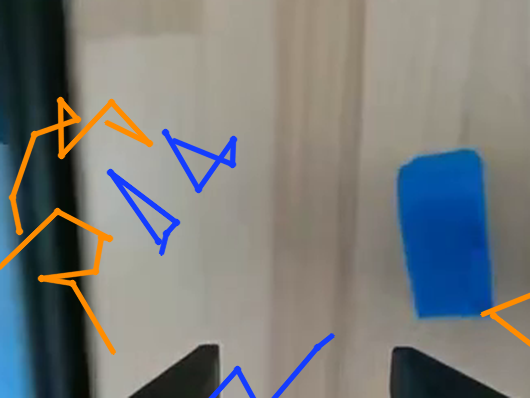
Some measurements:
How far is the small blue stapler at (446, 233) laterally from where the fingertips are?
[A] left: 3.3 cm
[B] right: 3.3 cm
B
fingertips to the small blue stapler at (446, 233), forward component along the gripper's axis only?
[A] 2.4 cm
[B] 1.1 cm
A
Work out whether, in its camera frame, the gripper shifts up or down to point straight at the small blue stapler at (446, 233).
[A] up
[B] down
A
